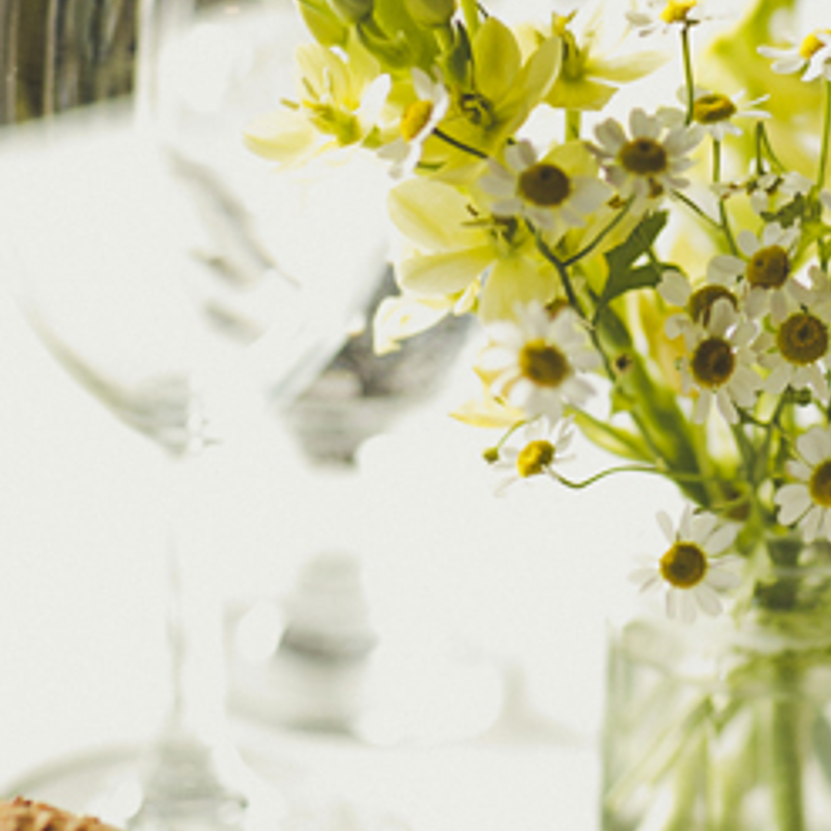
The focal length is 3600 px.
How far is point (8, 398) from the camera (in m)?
0.842
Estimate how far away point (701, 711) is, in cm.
64.9
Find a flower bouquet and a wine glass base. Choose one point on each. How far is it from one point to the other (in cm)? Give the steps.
Flower bouquet: at (758, 287), depth ≈ 57.0 cm
Wine glass base: at (365, 684), depth ≈ 73.2 cm
Offset across the image ≈ 12.0 cm
Depth offset = 73.2 - 57.0 = 16.2 cm
Straight-line distance = √(offset across the image² + depth offset²) = √(12.0² + 16.2²) = 20.2 cm
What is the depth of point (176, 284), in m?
0.626
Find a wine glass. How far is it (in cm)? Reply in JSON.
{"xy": [331, 428], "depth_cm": 71.2}
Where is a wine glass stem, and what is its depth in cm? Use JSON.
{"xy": [196, 674], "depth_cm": 68.1}
